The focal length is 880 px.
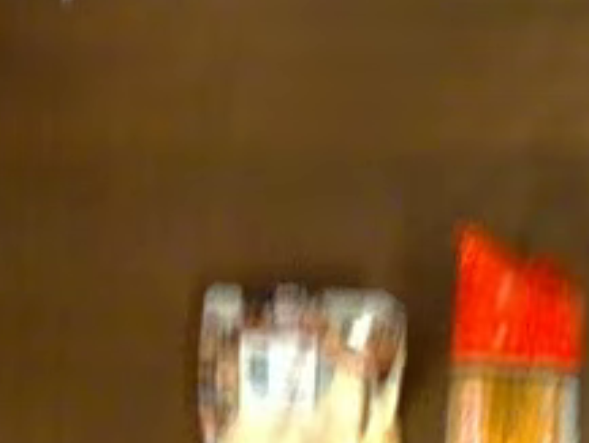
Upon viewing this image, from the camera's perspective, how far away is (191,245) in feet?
1.83

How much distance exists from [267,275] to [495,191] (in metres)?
0.14

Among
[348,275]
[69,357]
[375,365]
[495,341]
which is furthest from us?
[69,357]

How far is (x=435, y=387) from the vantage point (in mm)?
479

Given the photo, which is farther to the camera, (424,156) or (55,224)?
(55,224)

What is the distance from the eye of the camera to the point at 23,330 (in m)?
0.59

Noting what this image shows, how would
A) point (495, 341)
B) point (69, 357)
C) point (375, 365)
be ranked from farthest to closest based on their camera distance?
point (69, 357) → point (375, 365) → point (495, 341)

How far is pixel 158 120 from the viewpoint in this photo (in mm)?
593

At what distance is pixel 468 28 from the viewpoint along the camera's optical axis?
0.53 metres

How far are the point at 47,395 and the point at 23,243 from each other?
0.10 metres

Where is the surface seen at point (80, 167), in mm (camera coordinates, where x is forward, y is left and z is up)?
(604, 135, 34)

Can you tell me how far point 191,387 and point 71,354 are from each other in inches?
3.33

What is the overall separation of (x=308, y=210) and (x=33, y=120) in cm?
20.9

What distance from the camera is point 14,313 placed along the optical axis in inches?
23.30

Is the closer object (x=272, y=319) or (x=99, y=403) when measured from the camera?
(x=272, y=319)

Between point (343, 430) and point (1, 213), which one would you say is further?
point (1, 213)

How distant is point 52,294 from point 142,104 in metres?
0.13

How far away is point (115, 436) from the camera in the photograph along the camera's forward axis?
1.780 feet

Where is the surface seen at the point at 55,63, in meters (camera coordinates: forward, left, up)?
(0.634, 0.156, 0.104)

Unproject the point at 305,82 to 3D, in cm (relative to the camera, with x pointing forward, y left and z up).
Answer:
(56.2, -0.9, 8.5)

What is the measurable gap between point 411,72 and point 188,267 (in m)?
0.18

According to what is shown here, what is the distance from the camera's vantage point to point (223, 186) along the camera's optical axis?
1.845 ft

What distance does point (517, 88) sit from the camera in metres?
0.51
